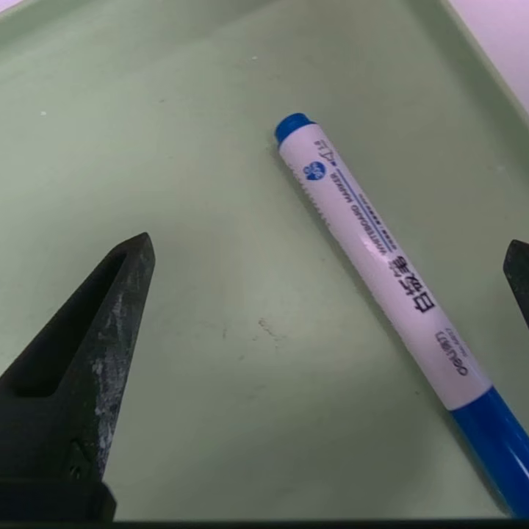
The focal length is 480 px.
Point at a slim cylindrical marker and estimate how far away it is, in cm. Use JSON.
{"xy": [386, 283], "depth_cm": 14.5}
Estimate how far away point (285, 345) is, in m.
0.160
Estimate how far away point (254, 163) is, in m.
0.173
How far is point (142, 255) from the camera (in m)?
0.113
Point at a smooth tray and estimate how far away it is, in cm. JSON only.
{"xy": [7, 148], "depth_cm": 18.5}
